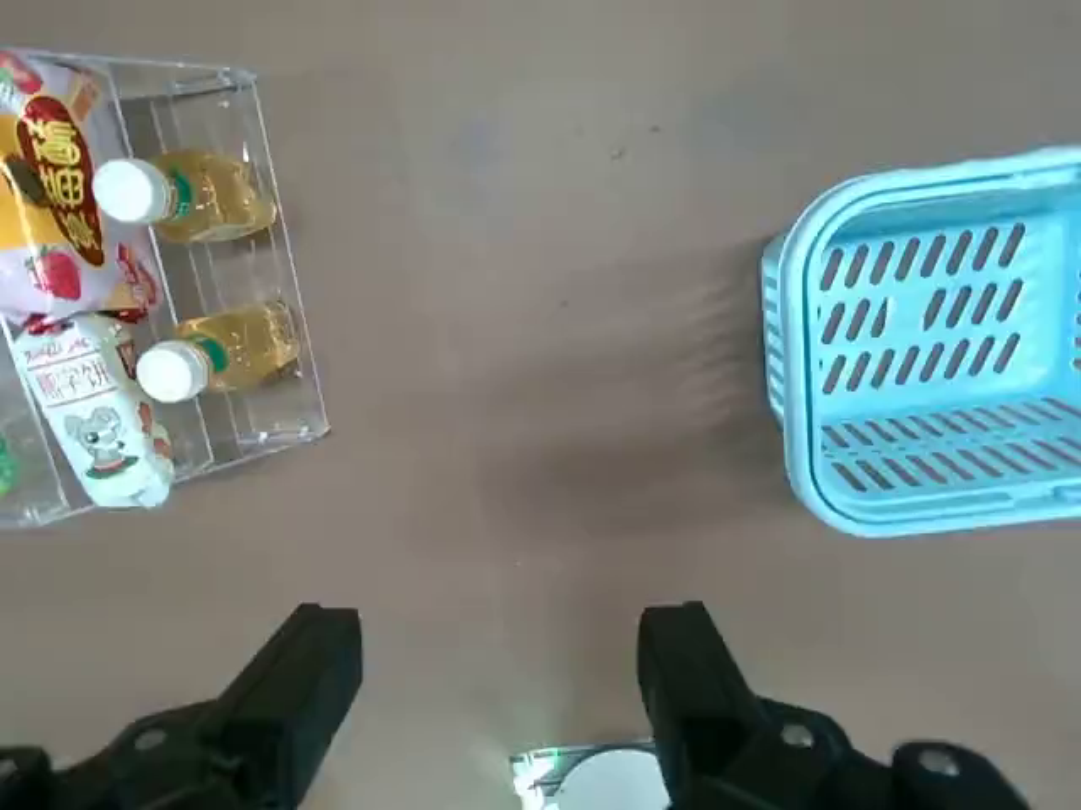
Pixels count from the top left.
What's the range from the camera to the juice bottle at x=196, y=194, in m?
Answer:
around 0.462 m
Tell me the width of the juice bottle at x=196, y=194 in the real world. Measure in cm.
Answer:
around 6.4 cm
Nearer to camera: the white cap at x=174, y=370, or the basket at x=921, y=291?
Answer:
the white cap
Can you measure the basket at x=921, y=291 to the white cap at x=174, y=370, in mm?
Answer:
around 600 mm
